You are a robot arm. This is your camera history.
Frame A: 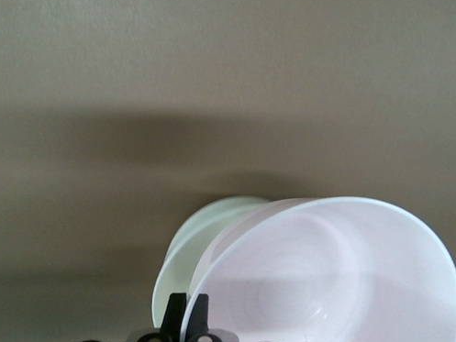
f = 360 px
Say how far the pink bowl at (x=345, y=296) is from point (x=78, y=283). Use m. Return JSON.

{"estimate_m": 0.168}

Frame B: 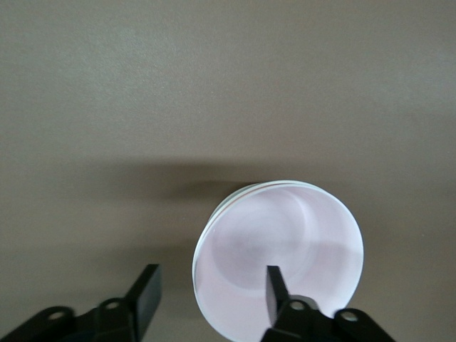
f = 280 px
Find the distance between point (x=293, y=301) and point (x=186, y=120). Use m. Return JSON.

{"estimate_m": 0.145}

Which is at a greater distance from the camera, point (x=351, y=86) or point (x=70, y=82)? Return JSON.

{"estimate": "point (x=351, y=86)"}

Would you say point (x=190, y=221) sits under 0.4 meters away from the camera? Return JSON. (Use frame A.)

{"estimate": true}

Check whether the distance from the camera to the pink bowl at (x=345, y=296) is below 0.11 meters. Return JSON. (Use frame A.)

{"estimate": false}

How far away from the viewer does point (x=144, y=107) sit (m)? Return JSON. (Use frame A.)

{"estimate_m": 0.208}

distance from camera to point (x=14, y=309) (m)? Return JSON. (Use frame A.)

{"estimate_m": 0.222}

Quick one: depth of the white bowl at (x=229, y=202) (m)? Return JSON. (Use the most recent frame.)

{"estimate_m": 0.195}

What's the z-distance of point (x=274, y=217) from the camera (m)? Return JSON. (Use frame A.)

{"estimate_m": 0.151}

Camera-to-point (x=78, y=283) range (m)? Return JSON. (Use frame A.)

{"estimate_m": 0.228}

